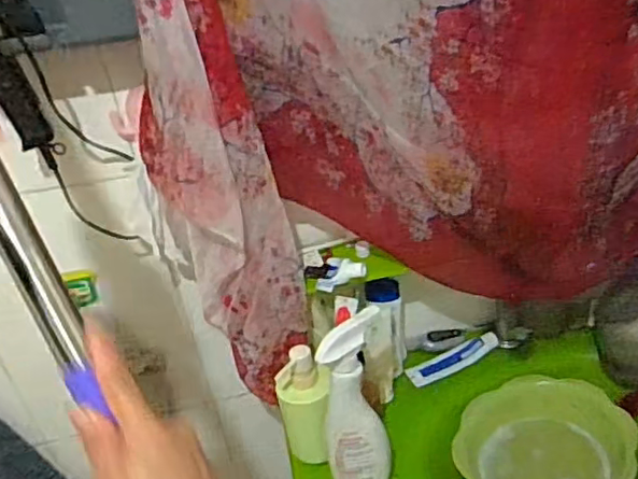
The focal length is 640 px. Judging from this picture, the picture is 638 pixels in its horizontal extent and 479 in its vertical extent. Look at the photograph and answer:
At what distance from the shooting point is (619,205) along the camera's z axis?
0.809 meters

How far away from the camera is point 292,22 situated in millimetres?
793

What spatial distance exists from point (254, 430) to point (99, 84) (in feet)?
2.071

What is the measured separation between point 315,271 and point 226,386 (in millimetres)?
369

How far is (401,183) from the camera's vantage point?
874 mm

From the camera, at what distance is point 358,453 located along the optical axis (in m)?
0.799

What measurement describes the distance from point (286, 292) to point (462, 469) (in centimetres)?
35.8

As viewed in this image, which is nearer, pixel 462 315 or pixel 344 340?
pixel 344 340

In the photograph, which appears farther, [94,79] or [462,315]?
[462,315]

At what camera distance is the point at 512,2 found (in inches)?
29.14

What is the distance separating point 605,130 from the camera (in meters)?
0.766

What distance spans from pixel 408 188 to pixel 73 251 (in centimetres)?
46.5

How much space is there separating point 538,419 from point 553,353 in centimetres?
16.1

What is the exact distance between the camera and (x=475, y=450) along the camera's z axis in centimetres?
94.0

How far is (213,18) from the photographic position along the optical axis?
28.29 inches

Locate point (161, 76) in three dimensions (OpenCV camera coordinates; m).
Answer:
(-0.156, -0.166, 0.713)

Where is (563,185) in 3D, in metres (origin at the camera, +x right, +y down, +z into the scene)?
(0.326, -0.073, 0.814)

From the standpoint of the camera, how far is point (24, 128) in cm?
79.9

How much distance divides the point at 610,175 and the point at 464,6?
283 mm

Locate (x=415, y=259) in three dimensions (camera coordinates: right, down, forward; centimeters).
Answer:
(14.1, 2.9, 90.6)

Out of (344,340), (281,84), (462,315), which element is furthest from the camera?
(462,315)

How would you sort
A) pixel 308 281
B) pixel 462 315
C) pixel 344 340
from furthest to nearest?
pixel 462 315
pixel 308 281
pixel 344 340

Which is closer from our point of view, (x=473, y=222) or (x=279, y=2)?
(x=279, y=2)
